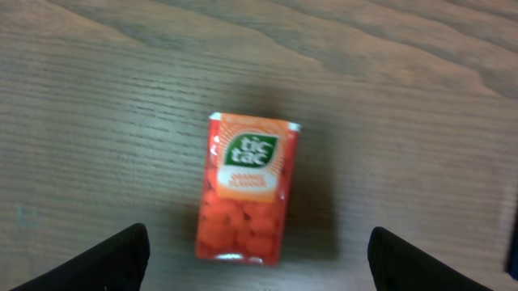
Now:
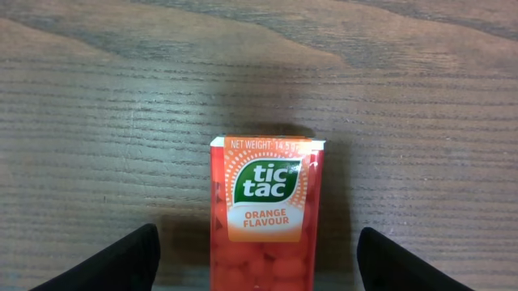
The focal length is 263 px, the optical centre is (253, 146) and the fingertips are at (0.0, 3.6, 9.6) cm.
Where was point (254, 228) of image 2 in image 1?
[237, 188]
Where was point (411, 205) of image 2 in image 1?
[368, 188]
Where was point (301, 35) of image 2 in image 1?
[290, 43]
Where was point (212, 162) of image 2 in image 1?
[210, 132]
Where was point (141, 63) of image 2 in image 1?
[160, 51]
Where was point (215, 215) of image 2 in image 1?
[208, 175]
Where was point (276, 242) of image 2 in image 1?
[254, 201]
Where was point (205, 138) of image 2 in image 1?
[205, 116]
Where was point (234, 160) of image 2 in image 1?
[227, 131]
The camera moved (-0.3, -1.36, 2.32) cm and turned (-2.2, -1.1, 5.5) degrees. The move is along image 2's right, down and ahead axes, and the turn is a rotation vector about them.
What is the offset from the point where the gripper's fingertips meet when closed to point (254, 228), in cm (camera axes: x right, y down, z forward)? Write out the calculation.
Same point in image 1: (237, 188)
Lens distortion: small
Without the rotation = (237, 188) rotated by (2.2, 1.1, -5.5) degrees = (246, 179)
Shift in y = 179 - 228 = -49 px
Pixels from centre = 179 - 146 = 33 px
Depth = (focal length · move down - pixels from centre · move ahead) / shift = (263 · (-1.36) - 33 · 2.32) / (-49) = (-357.68 - 76.56) / (-49) = -434.24 / (-49) = 8.9 cm
Right of the camera = (x - centre x) · depth / focal length = (254 - 253) · 8.9 / 263 = 0.0 cm
Down from the camera = (y - centre y) · depth / focal length = (228 - 146) · 8.9 / 263 = 2.8 cm
Offset = (right, down, depth) - fingertips = (0.0, 2.8, 8.9) - (0.0, 3.6, 9.6) = (0.0, -0.8, -0.7) cm
Between the fingers? maybe
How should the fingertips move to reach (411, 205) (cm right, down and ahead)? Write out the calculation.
Same point in image 1: (368, 188)
Lens distortion: small
Without the rotation = (368, 188) rotated by (2.2, 1.1, -5.5) degrees = (377, 167)
Shift in y = 167 - 205 = -38 px
Pixels from centre = 167 - 146 = 21 px
Depth = (focal length · move down - pixels from centre · move ahead) / shift = (263 · (-1.36) - 21 · 2.32) / (-38) = (-357.68 - 48.72) / (-38) = -406.4 / (-38) = 10.7 cm
Right of the camera = (x - centre x) · depth / focal length = (411 - 253) · 10.7 / 263 = 6.4 cm
Down from the camera = (y - centre y) · depth / focal length = (205 - 146) · 10.7 / 263 = 2.4 cm
Offset = (right, down, depth) - fingertips = (6.4, 2.4, 10.7) - (0.0, 3.6, 9.6) = (6.4, -1.2, 1.1) cm
Between the fingers? no
